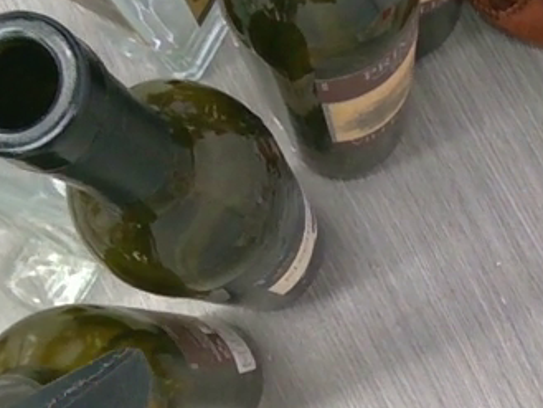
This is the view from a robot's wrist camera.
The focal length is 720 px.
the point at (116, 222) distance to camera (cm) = 23.1
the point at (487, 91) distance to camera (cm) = 42.6
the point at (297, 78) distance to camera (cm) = 27.0
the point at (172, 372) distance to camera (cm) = 24.9
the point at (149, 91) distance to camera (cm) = 23.9
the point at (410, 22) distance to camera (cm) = 26.3
